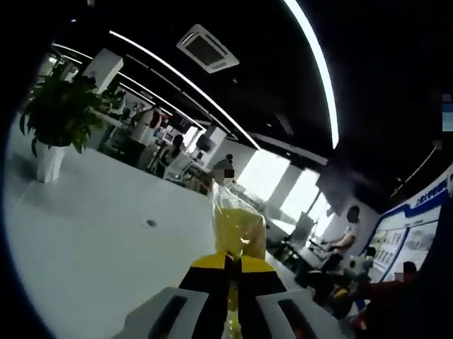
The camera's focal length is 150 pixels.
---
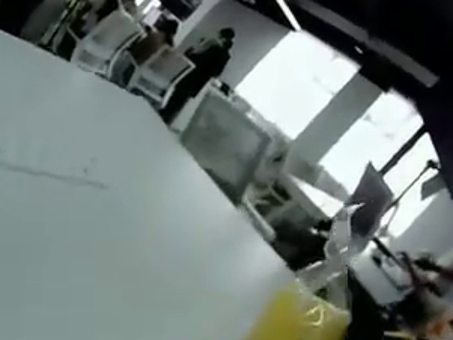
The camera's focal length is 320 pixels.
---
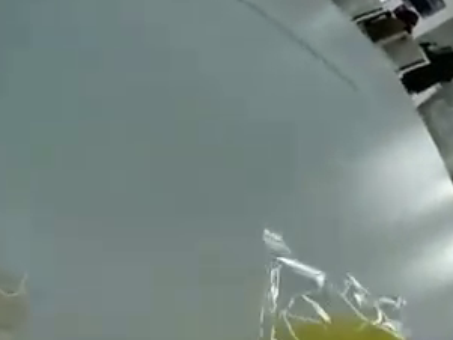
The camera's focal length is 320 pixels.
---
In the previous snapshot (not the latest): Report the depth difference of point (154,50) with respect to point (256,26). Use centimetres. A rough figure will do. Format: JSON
{"result_cm": -257}
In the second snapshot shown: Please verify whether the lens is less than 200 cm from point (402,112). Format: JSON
{"result": false}
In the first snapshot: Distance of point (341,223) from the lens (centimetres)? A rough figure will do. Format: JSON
{"result_cm": 313}
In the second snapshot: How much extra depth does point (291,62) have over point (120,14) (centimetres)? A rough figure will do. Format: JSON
{"result_cm": 270}
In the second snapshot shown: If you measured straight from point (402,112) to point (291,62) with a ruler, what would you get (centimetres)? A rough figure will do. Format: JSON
{"result_cm": 190}
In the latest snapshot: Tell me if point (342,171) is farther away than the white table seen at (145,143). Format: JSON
{"result": true}
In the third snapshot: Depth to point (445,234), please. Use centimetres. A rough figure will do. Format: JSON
{"result_cm": 39}
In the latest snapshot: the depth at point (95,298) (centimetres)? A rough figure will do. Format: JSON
{"result_cm": 9}
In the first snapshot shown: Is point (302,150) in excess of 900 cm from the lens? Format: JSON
{"result": false}
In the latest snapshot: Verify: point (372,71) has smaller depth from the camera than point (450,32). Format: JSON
{"result": true}
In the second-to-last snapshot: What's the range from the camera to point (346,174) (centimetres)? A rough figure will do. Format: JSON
{"result_cm": 406}
